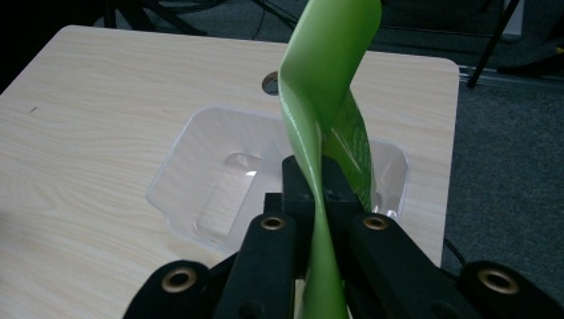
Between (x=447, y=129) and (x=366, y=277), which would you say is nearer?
(x=366, y=277)

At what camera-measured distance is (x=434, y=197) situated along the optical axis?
0.329 m

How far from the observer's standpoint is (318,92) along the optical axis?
0.370ft

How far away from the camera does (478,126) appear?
3.428ft

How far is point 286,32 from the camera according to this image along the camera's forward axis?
144.1 centimetres

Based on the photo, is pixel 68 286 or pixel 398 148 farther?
pixel 68 286

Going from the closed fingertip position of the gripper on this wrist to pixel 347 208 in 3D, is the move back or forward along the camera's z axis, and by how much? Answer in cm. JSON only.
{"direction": "back", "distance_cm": 3.3}

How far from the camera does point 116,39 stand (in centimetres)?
58.8

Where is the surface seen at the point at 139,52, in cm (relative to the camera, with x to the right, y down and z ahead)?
(-27.4, -20.6, 55.3)

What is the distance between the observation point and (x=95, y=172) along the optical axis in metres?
0.439

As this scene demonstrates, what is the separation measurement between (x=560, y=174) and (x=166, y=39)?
47.69 inches

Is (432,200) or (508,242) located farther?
(508,242)

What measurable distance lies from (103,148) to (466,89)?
48.52 inches

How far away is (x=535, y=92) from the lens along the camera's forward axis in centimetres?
106.4

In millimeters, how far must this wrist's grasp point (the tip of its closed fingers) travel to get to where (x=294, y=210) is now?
34

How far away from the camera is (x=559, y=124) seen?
0.996 metres

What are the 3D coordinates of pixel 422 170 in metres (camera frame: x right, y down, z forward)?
(0.169, 0.014, 0.346)

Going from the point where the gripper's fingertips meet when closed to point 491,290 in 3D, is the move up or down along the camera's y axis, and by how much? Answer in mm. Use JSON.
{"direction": "down", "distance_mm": 18}

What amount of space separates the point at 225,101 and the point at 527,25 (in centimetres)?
141.9

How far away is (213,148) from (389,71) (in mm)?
276

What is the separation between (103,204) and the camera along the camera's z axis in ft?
1.341

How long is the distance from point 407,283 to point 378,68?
0.425 metres

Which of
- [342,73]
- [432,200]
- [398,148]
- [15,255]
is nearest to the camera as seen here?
[342,73]

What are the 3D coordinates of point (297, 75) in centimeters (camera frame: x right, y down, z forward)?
(0.6, -3.0, 10.3)

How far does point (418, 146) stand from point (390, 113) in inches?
2.36

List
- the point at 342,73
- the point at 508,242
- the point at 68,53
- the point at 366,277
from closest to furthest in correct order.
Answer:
the point at 366,277 < the point at 342,73 < the point at 68,53 < the point at 508,242

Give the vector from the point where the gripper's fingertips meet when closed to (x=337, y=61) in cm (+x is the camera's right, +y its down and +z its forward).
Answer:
(1.2, -4.4, -0.2)
